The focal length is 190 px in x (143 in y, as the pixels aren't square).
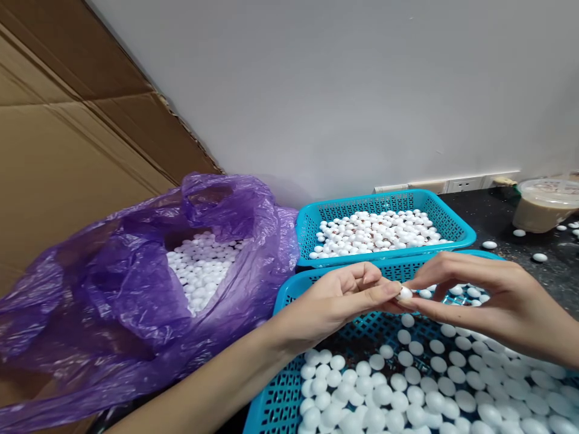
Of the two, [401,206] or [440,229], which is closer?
[440,229]

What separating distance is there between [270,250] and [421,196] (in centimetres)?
32.8

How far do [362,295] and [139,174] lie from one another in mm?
519

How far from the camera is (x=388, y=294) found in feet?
0.465

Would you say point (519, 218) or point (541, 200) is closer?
point (541, 200)

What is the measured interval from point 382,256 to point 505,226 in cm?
25.5

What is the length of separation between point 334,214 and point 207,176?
253 millimetres

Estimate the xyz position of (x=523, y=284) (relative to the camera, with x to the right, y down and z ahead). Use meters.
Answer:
(0.146, 0.058, 0.086)

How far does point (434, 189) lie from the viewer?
39.5cm

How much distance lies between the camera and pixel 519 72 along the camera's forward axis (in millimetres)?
278

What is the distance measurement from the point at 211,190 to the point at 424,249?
438 millimetres

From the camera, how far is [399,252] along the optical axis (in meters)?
0.270

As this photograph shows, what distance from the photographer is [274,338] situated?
0.154 m

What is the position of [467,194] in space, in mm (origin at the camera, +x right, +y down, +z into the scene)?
(434, -76, 375)

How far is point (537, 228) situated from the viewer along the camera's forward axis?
222mm

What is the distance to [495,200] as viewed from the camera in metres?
0.321

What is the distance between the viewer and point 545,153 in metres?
0.290

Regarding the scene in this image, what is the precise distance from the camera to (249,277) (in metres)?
0.237

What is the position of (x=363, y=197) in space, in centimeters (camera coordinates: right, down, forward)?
(15.9, -5.8, 39.6)

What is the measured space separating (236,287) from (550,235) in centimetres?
48.8
